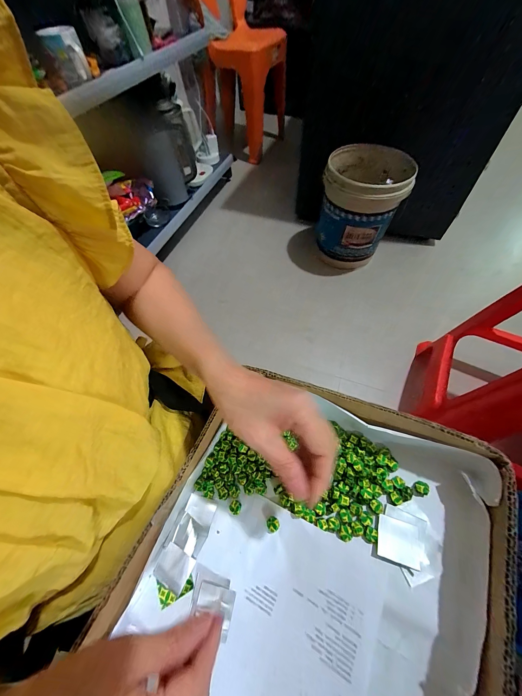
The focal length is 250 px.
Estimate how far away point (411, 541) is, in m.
0.23
